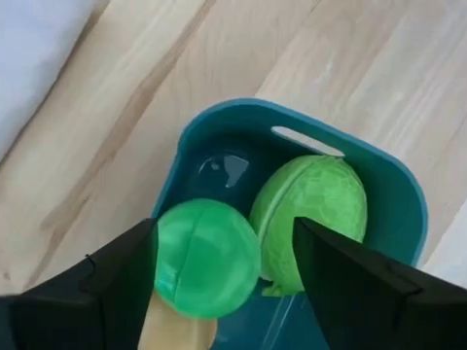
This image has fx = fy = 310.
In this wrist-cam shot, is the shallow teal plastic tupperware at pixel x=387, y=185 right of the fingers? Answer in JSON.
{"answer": true}

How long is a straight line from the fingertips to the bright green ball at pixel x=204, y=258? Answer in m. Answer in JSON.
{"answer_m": 0.013}

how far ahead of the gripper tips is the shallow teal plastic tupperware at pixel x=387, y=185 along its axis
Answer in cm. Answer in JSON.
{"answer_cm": 2.2}

